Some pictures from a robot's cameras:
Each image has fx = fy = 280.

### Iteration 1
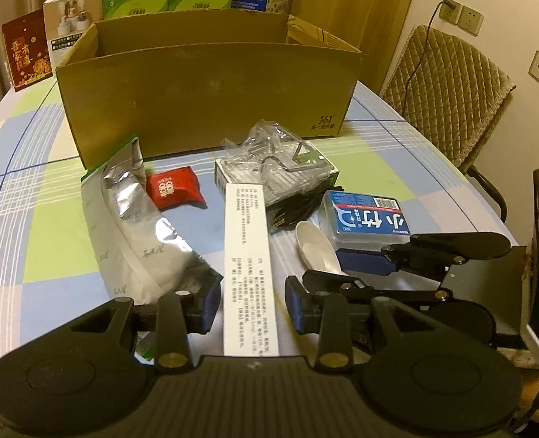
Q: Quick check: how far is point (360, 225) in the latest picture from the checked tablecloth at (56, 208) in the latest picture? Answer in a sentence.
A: From point (360, 225) in the latest picture to the checked tablecloth at (56, 208) in the latest picture it is 299 mm.
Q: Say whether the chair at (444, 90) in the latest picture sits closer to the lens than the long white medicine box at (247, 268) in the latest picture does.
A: no

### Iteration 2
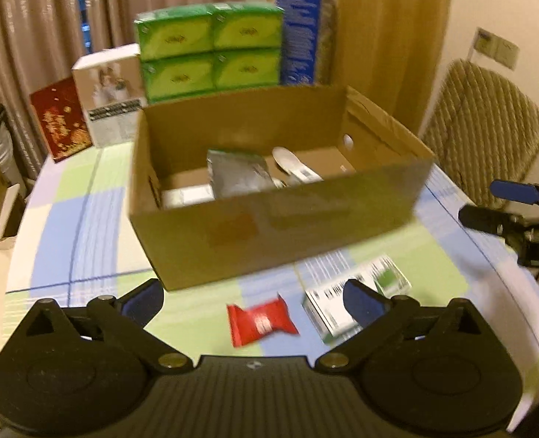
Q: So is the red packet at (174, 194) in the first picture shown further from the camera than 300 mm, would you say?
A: no

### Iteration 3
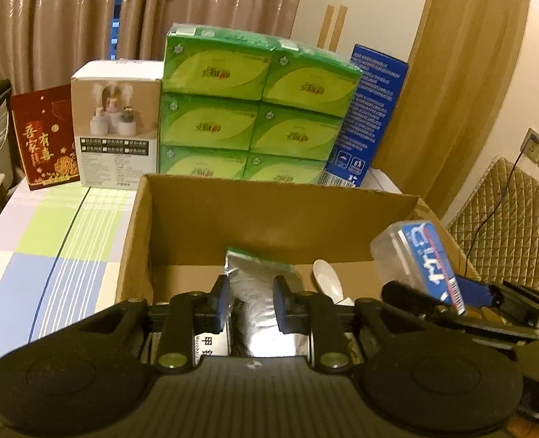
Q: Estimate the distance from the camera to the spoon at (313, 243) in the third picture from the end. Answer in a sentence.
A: Measured from the camera, the spoon at (313, 243) in the third picture from the end is 227 mm away.
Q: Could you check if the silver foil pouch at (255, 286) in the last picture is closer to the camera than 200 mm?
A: no

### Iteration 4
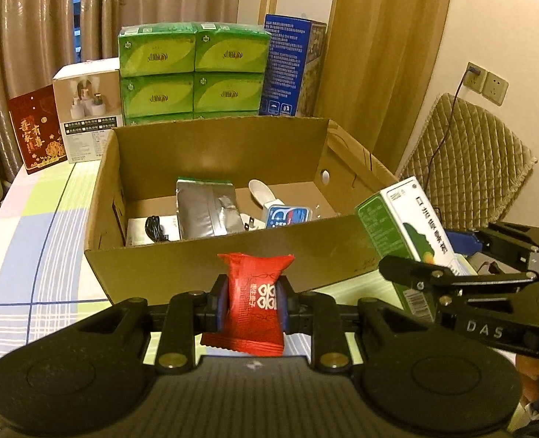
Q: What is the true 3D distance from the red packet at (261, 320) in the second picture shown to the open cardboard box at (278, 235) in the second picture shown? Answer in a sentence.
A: The actual distance between the red packet at (261, 320) in the second picture shown and the open cardboard box at (278, 235) in the second picture shown is close to 87 mm.
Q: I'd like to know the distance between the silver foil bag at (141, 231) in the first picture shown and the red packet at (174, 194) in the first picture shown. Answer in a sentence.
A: The direct distance between the silver foil bag at (141, 231) in the first picture shown and the red packet at (174, 194) in the first picture shown works out to 86 mm.

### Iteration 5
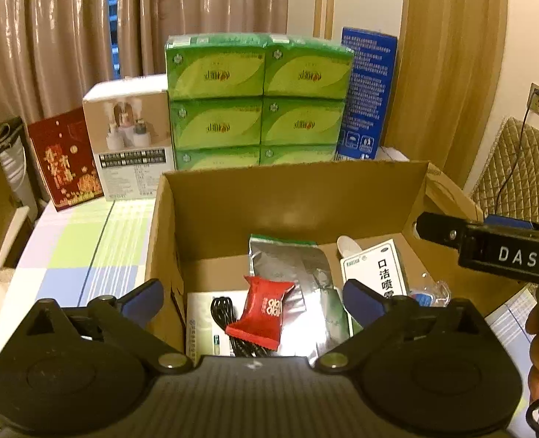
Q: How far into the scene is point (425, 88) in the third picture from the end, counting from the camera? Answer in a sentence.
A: Point (425, 88) in the third picture from the end has a depth from the camera of 544 mm.
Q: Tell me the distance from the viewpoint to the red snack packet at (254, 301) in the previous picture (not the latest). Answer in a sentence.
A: The depth at the red snack packet at (254, 301) in the previous picture (not the latest) is 141 mm.
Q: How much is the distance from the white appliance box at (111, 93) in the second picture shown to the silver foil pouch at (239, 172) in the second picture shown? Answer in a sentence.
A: The distance separating the white appliance box at (111, 93) in the second picture shown and the silver foil pouch at (239, 172) in the second picture shown is roughly 307 mm.
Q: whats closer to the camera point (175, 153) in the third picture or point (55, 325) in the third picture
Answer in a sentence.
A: Point (175, 153) in the third picture and point (55, 325) in the third picture differ in depth, and the closer of them is point (55, 325) in the third picture.
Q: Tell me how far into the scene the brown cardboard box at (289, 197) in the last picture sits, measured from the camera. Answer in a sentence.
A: The brown cardboard box at (289, 197) in the last picture has a depth from the camera of 307 mm.
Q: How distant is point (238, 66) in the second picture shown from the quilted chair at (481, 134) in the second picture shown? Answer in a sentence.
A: The Euclidean distance from the quilted chair at (481, 134) in the second picture shown to point (238, 66) in the second picture shown measures 783 mm.
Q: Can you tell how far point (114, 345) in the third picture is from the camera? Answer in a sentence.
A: In camera coordinates, point (114, 345) in the third picture has a depth of 59 mm.
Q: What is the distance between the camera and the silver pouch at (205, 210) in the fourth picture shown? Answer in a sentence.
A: The silver pouch at (205, 210) in the fourth picture shown appears at a camera distance of 344 mm.
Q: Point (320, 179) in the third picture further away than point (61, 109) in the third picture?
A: yes
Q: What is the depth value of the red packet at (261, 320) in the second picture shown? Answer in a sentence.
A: The camera's distance to the red packet at (261, 320) in the second picture shown comes out to 259 mm.
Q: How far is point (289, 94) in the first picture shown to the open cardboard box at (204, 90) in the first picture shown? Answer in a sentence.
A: Measured in 3D, the distance from point (289, 94) in the first picture shown to the open cardboard box at (204, 90) in the first picture shown is 98 mm.
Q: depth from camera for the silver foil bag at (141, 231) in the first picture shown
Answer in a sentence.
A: The distance between the lens and the silver foil bag at (141, 231) in the first picture shown is 160 mm.
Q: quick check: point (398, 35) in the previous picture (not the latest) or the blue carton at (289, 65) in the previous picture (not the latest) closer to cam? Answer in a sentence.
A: Comparing point (398, 35) in the previous picture (not the latest) with the blue carton at (289, 65) in the previous picture (not the latest), the nearer to the camera is the blue carton at (289, 65) in the previous picture (not the latest).
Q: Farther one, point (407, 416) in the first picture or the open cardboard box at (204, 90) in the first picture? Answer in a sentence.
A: Of point (407, 416) in the first picture and the open cardboard box at (204, 90) in the first picture, the camera is farther from the open cardboard box at (204, 90) in the first picture.
